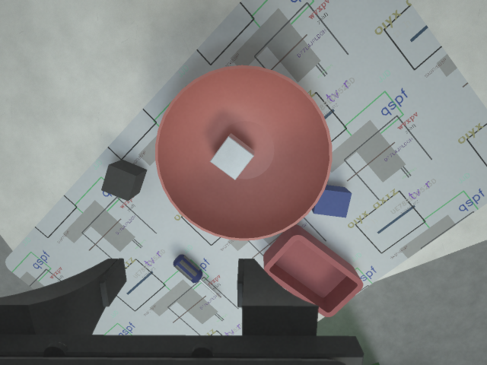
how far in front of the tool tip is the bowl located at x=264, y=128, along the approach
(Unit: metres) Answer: 0.268 m
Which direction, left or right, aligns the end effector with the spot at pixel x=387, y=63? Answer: right
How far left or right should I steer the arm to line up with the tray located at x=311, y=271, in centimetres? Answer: right by 12.6 cm
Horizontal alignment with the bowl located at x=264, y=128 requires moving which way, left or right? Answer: right
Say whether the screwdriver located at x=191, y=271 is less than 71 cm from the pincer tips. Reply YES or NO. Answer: YES
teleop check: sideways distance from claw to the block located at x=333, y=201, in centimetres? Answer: right by 14.1 cm
